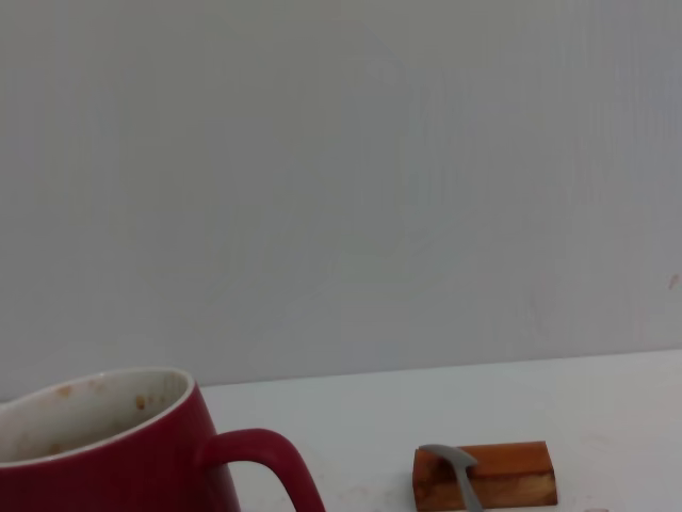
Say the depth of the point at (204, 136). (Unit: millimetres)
430 millimetres
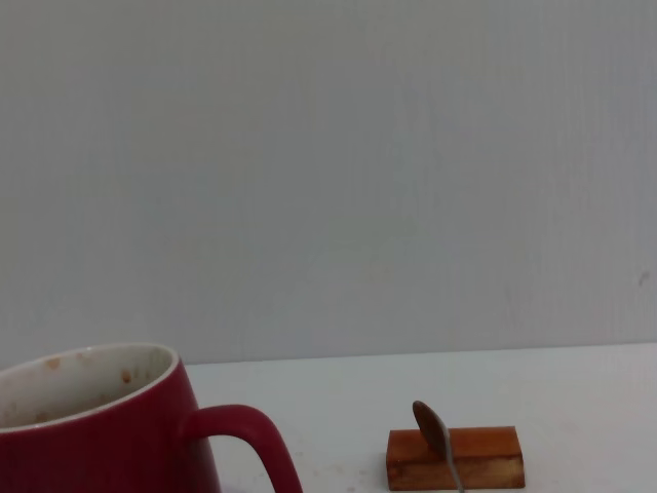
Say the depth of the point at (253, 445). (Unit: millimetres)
206 millimetres
